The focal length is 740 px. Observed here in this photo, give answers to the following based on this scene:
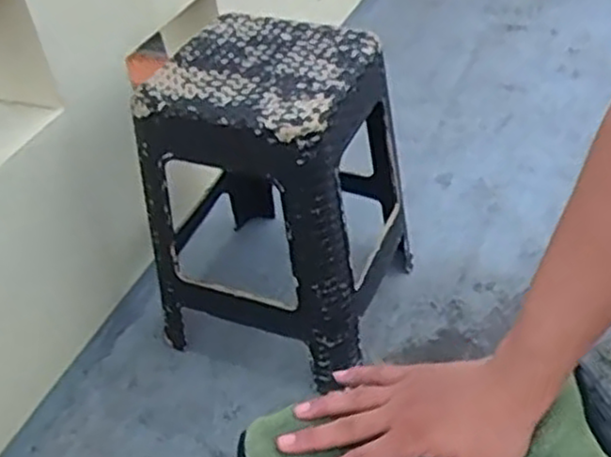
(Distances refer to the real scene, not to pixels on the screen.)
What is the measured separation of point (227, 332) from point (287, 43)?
19.03 inches

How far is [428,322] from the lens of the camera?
1.249 m

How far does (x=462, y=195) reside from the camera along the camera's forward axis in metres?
1.502

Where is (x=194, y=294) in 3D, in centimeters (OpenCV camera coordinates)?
(-16.9, 10.0, 112.5)

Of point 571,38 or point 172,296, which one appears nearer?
point 172,296

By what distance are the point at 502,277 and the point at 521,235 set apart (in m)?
0.116

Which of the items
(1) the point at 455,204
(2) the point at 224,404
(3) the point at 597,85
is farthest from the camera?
(3) the point at 597,85

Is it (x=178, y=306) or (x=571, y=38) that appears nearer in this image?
(x=178, y=306)

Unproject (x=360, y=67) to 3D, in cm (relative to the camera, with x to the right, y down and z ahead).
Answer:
(7.6, -22.1, 102.4)

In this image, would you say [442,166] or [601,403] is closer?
[601,403]

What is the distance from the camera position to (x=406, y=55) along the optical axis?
6.532 ft

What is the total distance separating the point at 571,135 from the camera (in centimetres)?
167.3

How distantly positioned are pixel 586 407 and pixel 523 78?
1.476m

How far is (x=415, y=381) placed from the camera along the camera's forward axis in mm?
528

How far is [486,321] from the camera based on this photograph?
1.251m

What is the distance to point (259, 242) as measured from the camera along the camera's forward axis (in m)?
1.441

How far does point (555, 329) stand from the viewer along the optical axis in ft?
1.495

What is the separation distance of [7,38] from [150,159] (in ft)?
1.249

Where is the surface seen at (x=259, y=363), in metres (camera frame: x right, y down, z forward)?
(-0.075, 0.224, 1.216)

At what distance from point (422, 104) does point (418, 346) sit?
2.441 feet

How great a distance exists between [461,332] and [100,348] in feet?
2.007

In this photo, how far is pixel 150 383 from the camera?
1.175m

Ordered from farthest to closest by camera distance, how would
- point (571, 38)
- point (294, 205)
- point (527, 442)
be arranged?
point (571, 38) > point (294, 205) > point (527, 442)
